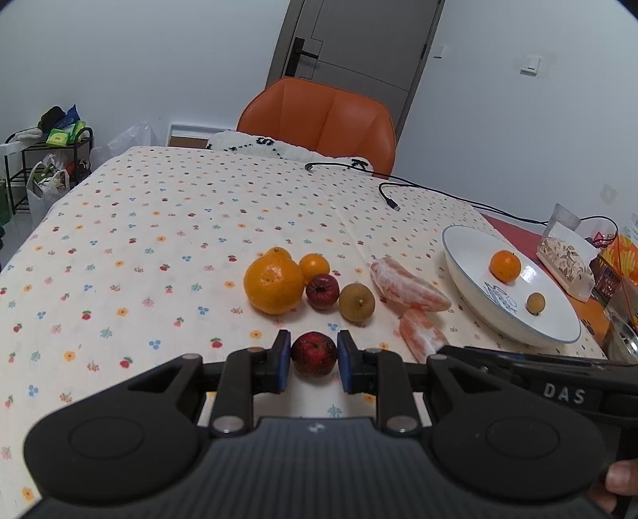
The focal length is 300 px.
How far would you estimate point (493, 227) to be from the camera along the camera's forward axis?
0.57m

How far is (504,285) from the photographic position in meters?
0.33

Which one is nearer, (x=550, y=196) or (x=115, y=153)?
(x=550, y=196)

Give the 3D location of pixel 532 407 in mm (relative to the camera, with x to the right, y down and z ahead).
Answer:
(55, 36, 54)

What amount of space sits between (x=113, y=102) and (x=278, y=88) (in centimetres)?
116.8

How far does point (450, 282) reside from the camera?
30.2cm

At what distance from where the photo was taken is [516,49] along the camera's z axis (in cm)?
80.9

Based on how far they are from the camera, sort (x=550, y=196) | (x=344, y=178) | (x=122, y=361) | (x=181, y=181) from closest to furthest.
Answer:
(x=122, y=361) < (x=181, y=181) < (x=344, y=178) < (x=550, y=196)

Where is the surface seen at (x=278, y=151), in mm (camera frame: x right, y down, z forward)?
(-104, -315, 768)

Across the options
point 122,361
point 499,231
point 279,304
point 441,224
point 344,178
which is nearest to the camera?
point 122,361

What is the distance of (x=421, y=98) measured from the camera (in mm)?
1508

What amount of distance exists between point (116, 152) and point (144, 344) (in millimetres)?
1487

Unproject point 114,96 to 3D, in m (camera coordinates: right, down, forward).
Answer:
(-1.139, -0.958, 1.174)

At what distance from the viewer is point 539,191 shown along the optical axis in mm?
840

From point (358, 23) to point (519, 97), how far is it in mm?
983

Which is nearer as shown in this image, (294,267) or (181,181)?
(294,267)

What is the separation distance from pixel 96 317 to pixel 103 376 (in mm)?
45

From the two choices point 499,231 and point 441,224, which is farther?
point 499,231

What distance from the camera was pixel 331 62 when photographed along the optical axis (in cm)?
137.9

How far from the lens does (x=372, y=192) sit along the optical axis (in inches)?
19.08

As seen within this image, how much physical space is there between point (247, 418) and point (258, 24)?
1.75m

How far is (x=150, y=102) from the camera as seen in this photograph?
1.27 meters

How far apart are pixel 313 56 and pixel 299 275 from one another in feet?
5.33
